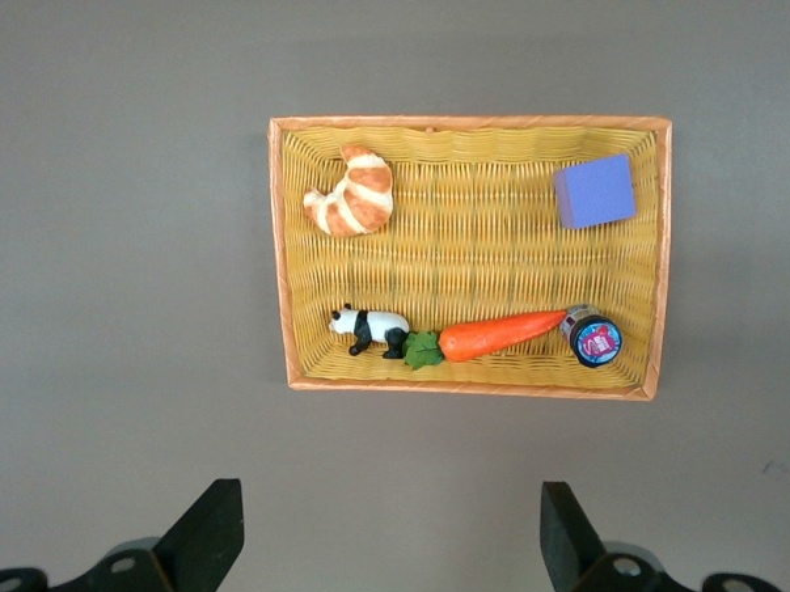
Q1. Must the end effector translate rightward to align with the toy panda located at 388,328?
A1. no

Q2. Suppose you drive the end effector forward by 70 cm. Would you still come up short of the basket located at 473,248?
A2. no

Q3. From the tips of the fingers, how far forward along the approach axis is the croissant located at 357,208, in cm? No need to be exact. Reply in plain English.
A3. To be level with the croissant located at 357,208, the gripper must still advance 37 cm.

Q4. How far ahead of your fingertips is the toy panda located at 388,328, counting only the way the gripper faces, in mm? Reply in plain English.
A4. The approach-axis offset between the TCP and the toy panda located at 388,328 is 402 mm.

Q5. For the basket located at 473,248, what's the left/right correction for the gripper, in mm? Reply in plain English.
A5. The lateral offset of the basket located at 473,248 from the gripper fingertips is 66 mm to the right.

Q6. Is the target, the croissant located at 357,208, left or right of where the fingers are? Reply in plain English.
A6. To grasp the croissant located at 357,208, the jaws have to slide left.

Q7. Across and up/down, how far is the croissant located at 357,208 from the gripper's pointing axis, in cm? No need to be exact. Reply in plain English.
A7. The in-plane displacement from the gripper axis to the croissant located at 357,208 amounts to 6 cm to the left and 14 cm up.

